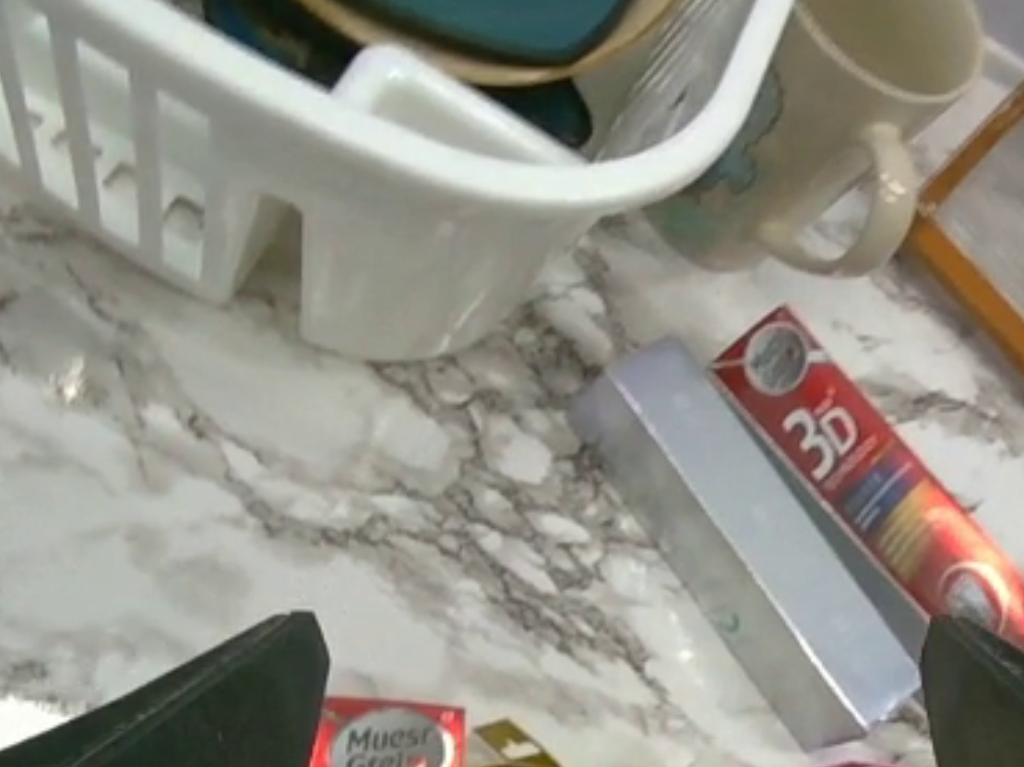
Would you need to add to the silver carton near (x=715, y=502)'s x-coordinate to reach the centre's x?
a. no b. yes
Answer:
a
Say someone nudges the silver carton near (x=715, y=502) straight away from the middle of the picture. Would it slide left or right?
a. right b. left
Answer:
a
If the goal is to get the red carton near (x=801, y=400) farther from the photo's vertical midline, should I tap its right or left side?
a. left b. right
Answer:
a
